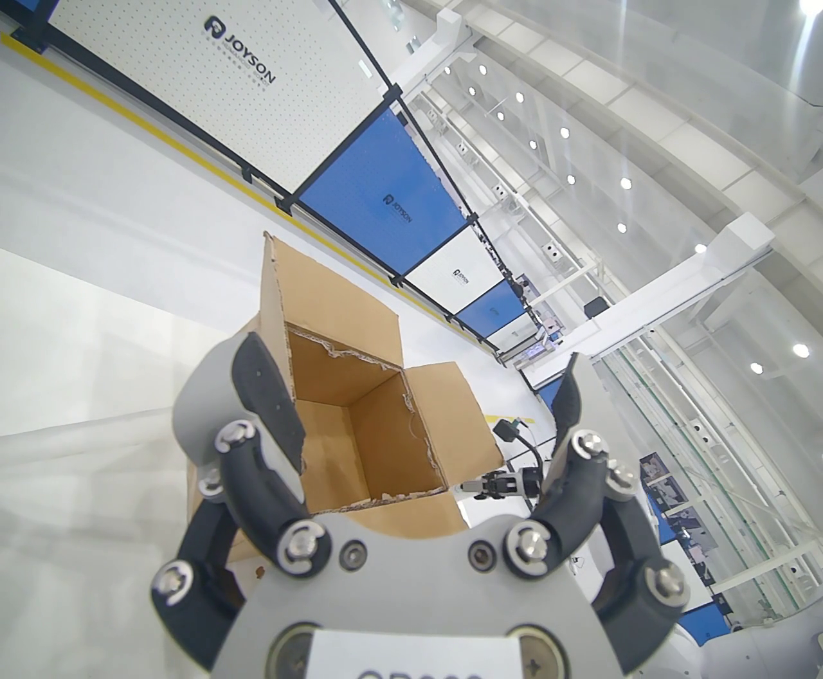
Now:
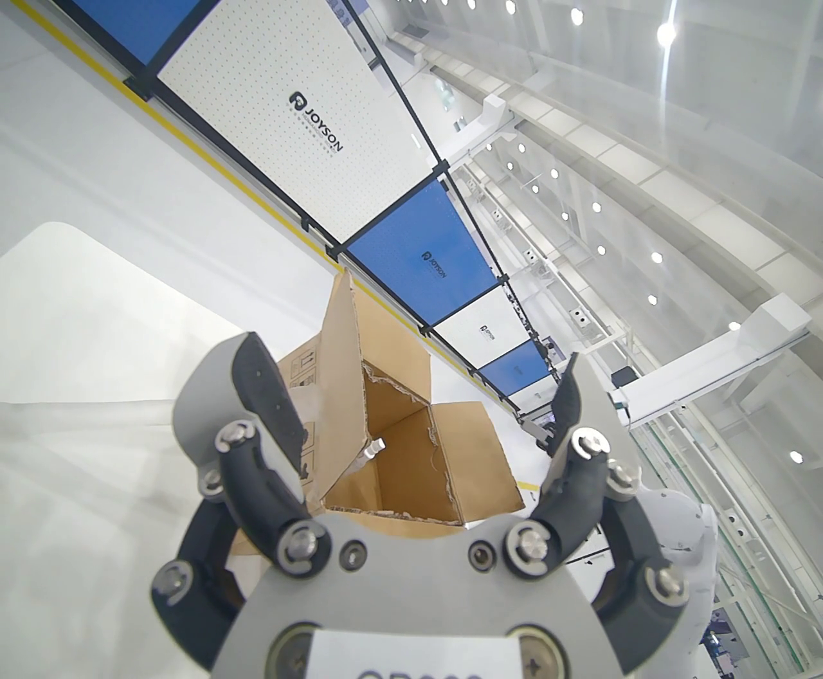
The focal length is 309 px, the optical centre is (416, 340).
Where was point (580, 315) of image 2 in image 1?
[552, 249]
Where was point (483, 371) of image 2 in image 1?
[459, 315]
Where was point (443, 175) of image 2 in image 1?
[398, 104]
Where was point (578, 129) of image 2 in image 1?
[541, 45]
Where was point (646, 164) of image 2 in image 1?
[614, 82]
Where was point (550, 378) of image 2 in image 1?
[526, 316]
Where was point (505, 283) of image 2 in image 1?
[475, 222]
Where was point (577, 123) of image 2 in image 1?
[540, 37]
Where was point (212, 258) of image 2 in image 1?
[141, 225]
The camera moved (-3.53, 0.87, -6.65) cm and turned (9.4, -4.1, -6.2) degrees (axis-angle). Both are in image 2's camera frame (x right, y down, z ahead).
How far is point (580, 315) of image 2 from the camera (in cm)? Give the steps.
Same point in image 1: (552, 249)
Lens distortion: small
Without the rotation = (552, 249) rotated by (-9.4, 4.1, 6.2) degrees = (581, 316)
Shift in x = 581 - 580 = 1 px, too small to triangulate
Depth by eye ~ 627.5 cm
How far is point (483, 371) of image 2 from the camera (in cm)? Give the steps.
Same point in image 1: (459, 315)
Lens distortion: small
Without the rotation = (459, 315) rotated by (-9.4, 4.1, 6.2) degrees = (482, 372)
Shift in x = 482 - 483 = -1 px, too small to triangulate
Depth by eye ~ 438.5 cm
